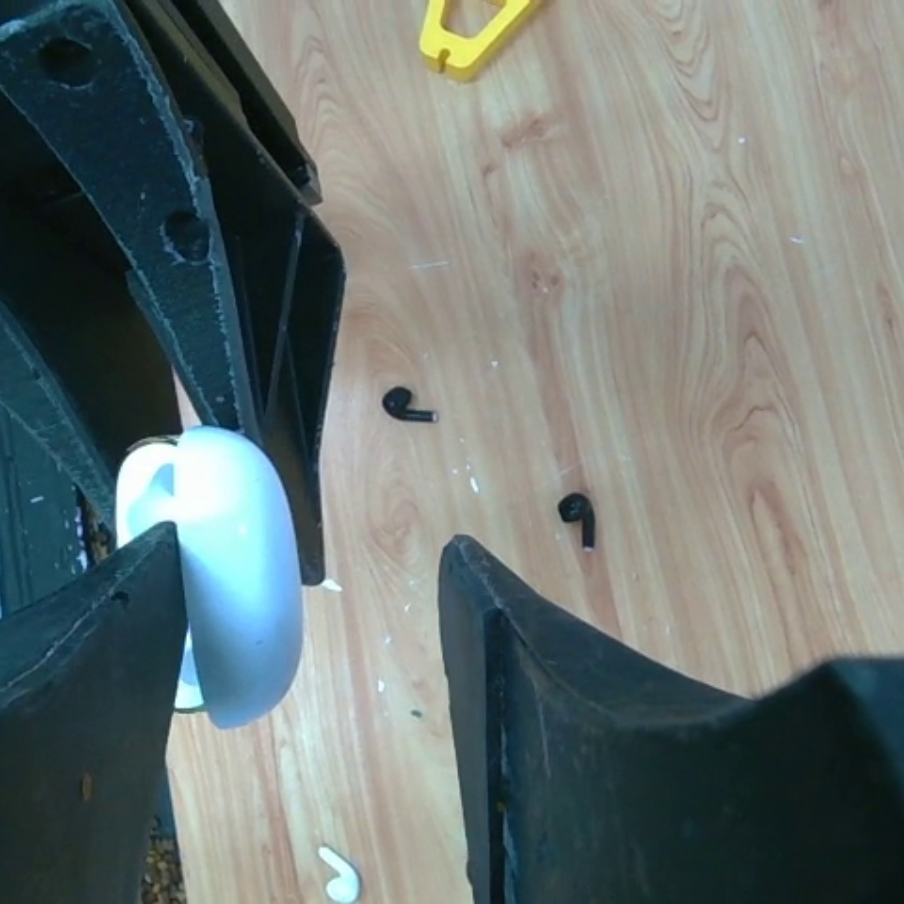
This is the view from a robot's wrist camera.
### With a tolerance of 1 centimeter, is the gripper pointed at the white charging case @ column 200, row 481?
no

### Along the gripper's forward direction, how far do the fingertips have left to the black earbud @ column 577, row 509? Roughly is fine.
18 centimeters

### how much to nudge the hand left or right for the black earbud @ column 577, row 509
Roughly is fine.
right by 13 centimeters

